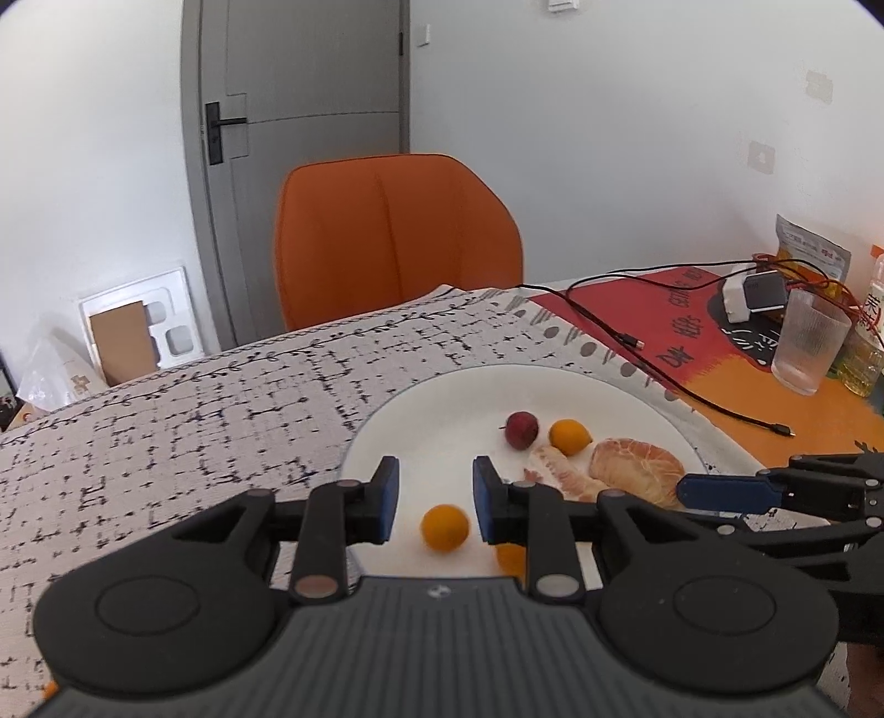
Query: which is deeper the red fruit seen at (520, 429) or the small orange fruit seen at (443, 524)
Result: red fruit
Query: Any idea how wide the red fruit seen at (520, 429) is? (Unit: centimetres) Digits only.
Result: 2.2
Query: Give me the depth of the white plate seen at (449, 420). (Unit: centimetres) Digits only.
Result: 26.7
